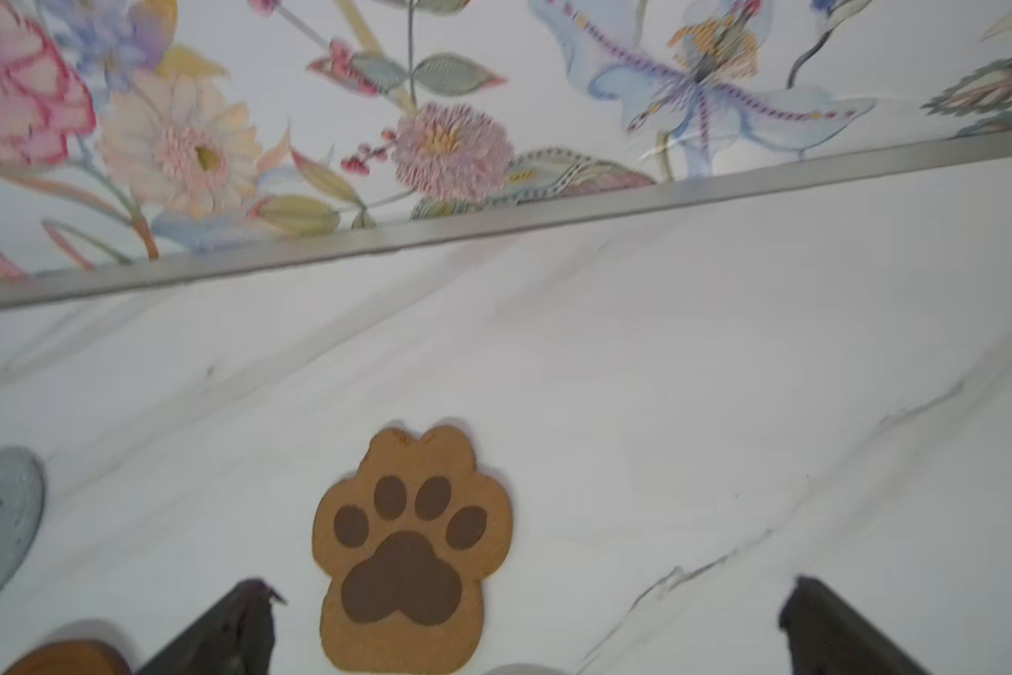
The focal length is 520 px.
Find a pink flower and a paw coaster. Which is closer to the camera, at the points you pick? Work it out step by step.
Pink flower: pixel (453, 149), depth ≈ 38.4 cm
Paw coaster: pixel (412, 534), depth ≈ 29.4 cm
Depths: 29.4 < 38.4
Closer to the camera: paw coaster
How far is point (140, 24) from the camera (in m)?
0.306
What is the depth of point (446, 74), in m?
0.338
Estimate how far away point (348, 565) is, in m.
0.297
